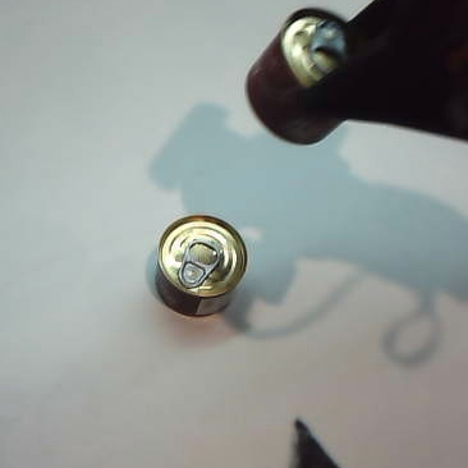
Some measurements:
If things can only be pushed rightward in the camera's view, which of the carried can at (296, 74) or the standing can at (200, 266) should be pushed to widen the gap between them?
The carried can.
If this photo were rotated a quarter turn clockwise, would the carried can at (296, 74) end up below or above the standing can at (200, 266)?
Below.
